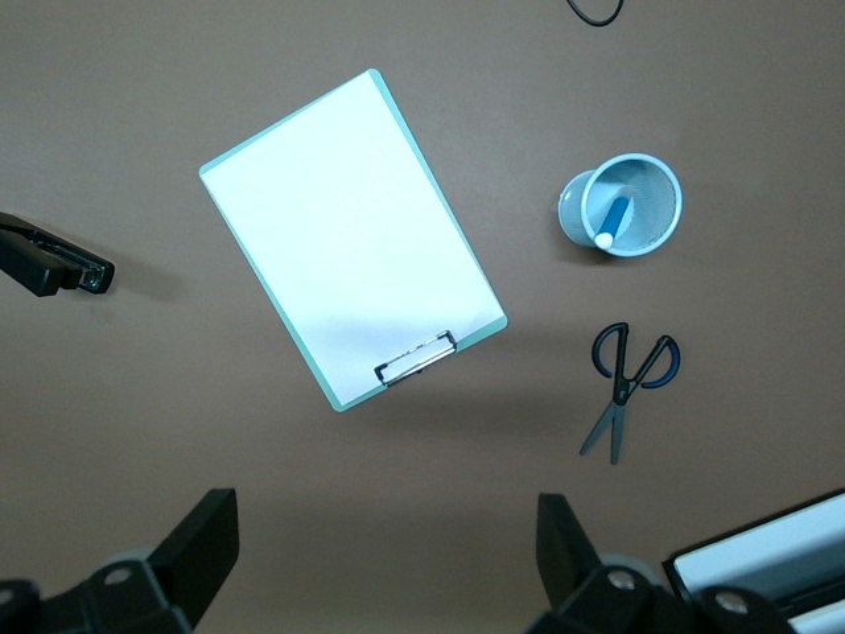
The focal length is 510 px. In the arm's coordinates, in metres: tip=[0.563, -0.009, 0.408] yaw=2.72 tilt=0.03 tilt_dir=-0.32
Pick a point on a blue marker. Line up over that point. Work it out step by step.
Blue marker: pixel (614, 217)
Going straight down, the gripper lands at: (423, 329)
Error right in the image ≈ 0.181 m
Error up in the image ≈ 0.114 m
Image right, in the arm's axes = (cos(yaw), sin(yaw)) = (cos(2.72), sin(2.72)) = (-0.912, 0.409)
Image up, in the arm's axes = (-sin(yaw), cos(yaw)) = (-0.409, -0.912)
Move = error right * image right + error up * image up = 0.181 * (-0.912, 0.409) + 0.114 * (-0.409, -0.912) = (-0.212, -0.030) m
Goal = tip + move = (0.563, -0.009) + (-0.212, -0.030) = (0.351, -0.039) m
Distance to move = sqrt((-0.212)^2 + (-0.030)^2) = 0.214 m
Lined up before moving (within 0.02 m)? 0.214 >= 0.02, so no
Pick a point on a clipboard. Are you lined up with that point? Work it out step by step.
Clipboard: pixel (330, 198)
Going straight down, the gripper lands at: (423, 329)
Error right in the image ≈ -0.097 m
Error up in the image ≈ 0.144 m
Image right, in the arm's axes = (cos(yaw), sin(yaw)) = (cos(2.72), sin(2.72)) = (-0.912, 0.409)
Image up, in the arm's axes = (-sin(yaw), cos(yaw)) = (-0.409, -0.912)
Move = error right * image right + error up * image up = -0.097 * (-0.912, 0.409) + 0.144 * (-0.409, -0.912) = (0.030, -0.171) m
Goal = tip + move = (0.563, -0.009) + (0.030, -0.171) = (0.593, -0.180) m
Distance to move = sqrt(0.030^2 + (-0.171)^2) = 0.174 m
Lined up (within 0.02 m)? 0.174 >= 0.02, so no
